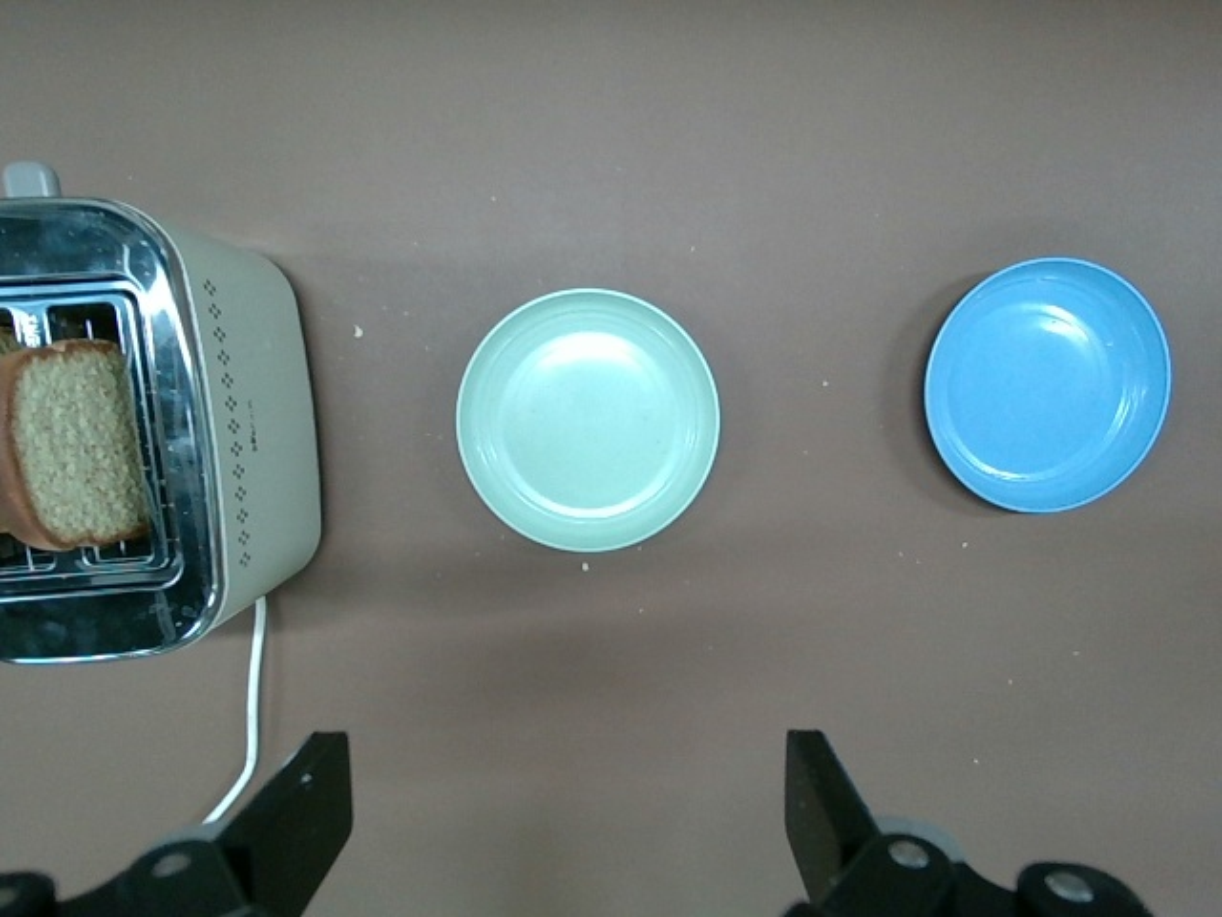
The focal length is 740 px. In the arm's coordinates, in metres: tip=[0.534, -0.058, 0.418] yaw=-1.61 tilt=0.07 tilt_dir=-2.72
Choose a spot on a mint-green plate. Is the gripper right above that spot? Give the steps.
Mint-green plate: at (587, 396)
Going straight down, the gripper lands at: (589, 467)
Offset right in the picture ≈ 0.000 m
Offset up in the picture ≈ 0.056 m
Picture right, in the arm's axes = (cos(yaw), sin(yaw)) = (cos(-1.61), sin(-1.61)) = (-0.039, -0.999)
Picture up, in the arm's axes = (-sin(yaw), cos(yaw)) = (0.999, -0.039)
Move = offset right * picture right + offset up * picture up = 0.000 * (-0.039, -0.999) + 0.056 * (0.999, -0.039) = (0.056, -0.002) m
Goal = tip + move = (0.534, -0.058) + (0.056, -0.002) = (0.590, -0.060) m
Length of the move = sqrt(0.056^2 + (-0.002)^2) = 0.056 m
Lined up (within 0.02 m)? 0.056 >= 0.02, so no
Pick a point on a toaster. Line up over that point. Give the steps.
Toaster: at (197, 310)
Going straight down, the gripper lands at: (589, 467)
Offset right in the picture ≈ -0.210 m
Offset up in the picture ≈ 0.116 m
Picture right, in the arm's axes = (cos(yaw), sin(yaw)) = (cos(-1.61), sin(-1.61)) = (-0.039, -0.999)
Picture up, in the arm's axes = (-sin(yaw), cos(yaw)) = (0.999, -0.039)
Move = offset right * picture right + offset up * picture up = -0.210 * (-0.039, -0.999) + 0.116 * (0.999, -0.039) = (0.124, 0.205) m
Goal = tip + move = (0.534, -0.058) + (0.124, 0.205) = (0.658, 0.147) m
Length of the move = sqrt(0.124^2 + 0.205^2) = 0.240 m
Lined up before moving (within 0.02 m)? 0.240 >= 0.02, so no
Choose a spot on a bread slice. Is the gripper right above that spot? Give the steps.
Bread slice: at (69, 447)
Going straight down, the gripper lands at: (589, 467)
Offset right in the picture ≈ -0.259 m
Offset up in the picture ≈ 0.047 m
Picture right, in the arm's axes = (cos(yaw), sin(yaw)) = (cos(-1.61), sin(-1.61)) = (-0.039, -0.999)
Picture up, in the arm's axes = (-sin(yaw), cos(yaw)) = (0.999, -0.039)
Move = offset right * picture right + offset up * picture up = -0.259 * (-0.039, -0.999) + 0.047 * (0.999, -0.039) = (0.057, 0.257) m
Goal = tip + move = (0.534, -0.058) + (0.057, 0.257) = (0.591, 0.199) m
Length of the move = sqrt(0.057^2 + 0.257^2) = 0.263 m
Lined up (within 0.02 m)? 0.263 >= 0.02, so no
